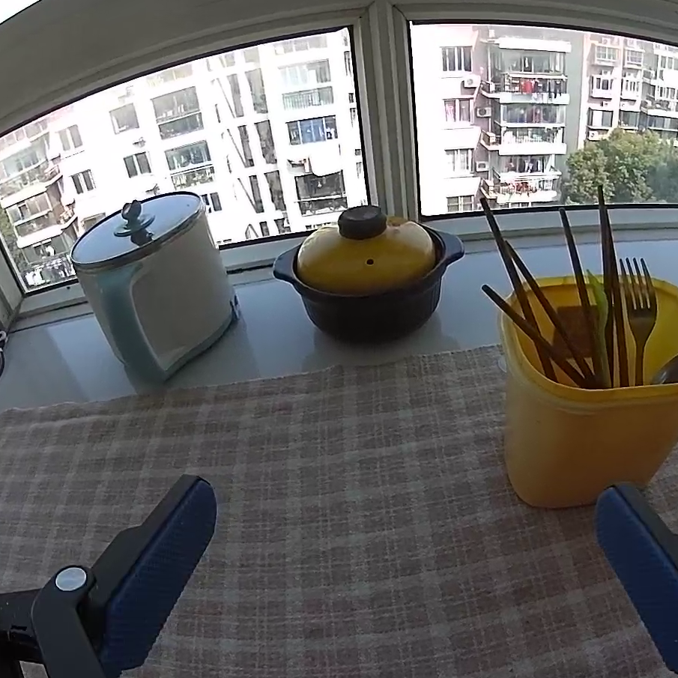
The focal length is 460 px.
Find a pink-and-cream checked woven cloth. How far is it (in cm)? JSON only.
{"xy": [375, 586], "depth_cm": 29.0}
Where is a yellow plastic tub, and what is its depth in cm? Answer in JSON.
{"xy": [575, 441], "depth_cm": 25.4}
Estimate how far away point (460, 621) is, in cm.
26.6
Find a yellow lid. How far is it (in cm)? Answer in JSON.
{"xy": [371, 252], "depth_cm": 43.9}
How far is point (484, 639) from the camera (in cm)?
25.4
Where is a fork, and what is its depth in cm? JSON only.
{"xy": [637, 320], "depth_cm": 29.9}
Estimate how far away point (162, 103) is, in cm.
48.0
